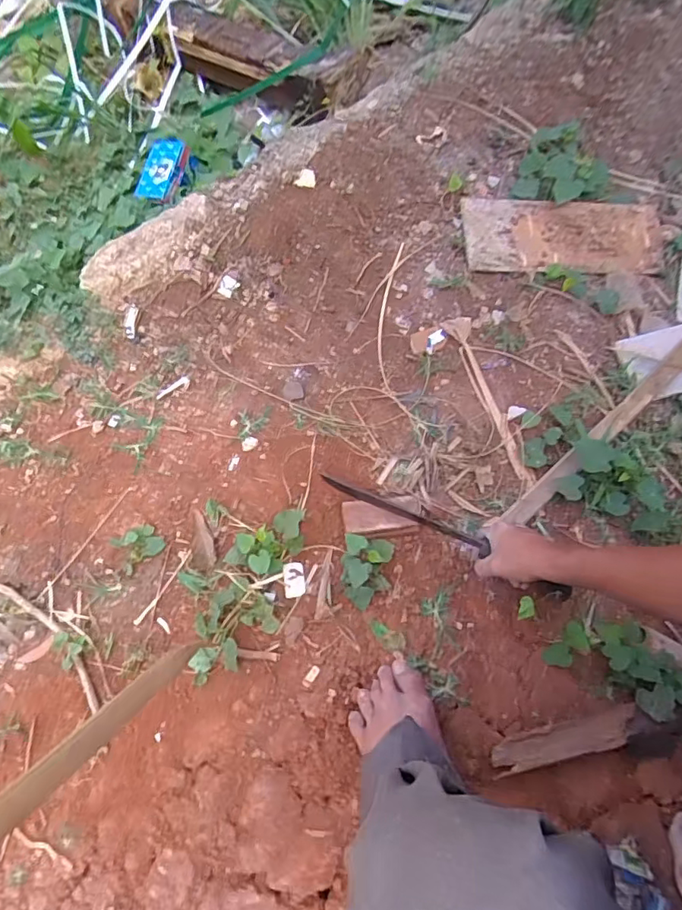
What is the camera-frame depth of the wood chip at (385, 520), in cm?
80.9
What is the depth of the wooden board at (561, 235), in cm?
101.4
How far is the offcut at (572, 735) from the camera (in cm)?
68.6
